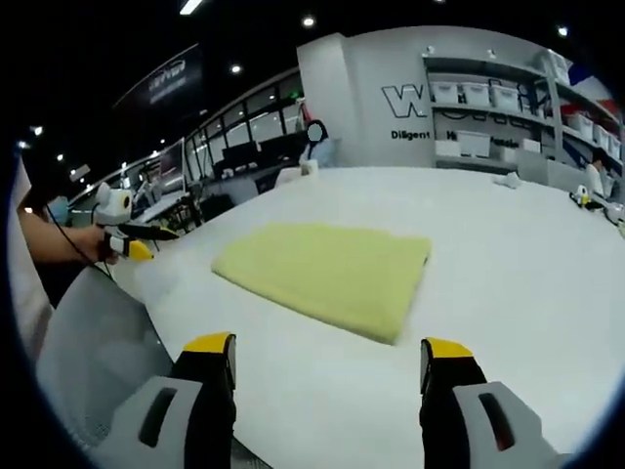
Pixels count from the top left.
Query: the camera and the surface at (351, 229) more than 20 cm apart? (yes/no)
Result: yes
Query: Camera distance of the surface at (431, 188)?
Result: 0.625 m
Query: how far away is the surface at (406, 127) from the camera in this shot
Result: 2.202 m
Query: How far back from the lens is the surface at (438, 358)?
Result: 0.075 m
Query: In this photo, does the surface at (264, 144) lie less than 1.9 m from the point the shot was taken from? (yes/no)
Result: no
